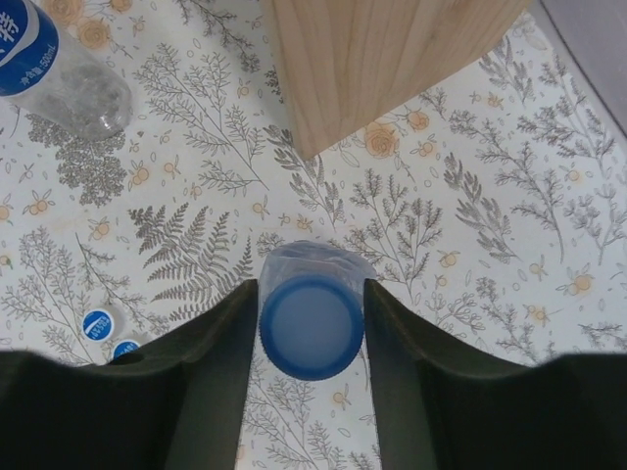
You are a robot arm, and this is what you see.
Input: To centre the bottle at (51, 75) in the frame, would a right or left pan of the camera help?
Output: Left
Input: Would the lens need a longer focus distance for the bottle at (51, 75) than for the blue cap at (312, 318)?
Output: Yes
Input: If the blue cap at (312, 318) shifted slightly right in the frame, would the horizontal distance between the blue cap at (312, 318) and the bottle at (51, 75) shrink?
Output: No
